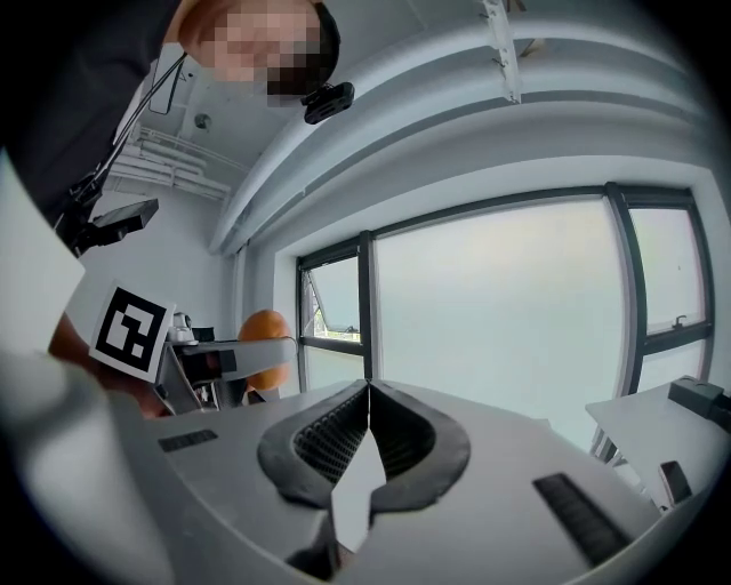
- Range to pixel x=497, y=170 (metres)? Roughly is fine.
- 0.57m.
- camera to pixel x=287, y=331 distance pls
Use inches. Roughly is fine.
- 7in.
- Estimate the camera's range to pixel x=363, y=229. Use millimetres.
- 1193mm.
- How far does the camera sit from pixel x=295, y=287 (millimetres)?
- 1692mm.
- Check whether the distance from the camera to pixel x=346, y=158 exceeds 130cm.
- Nope.
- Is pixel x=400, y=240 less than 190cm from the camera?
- Yep.
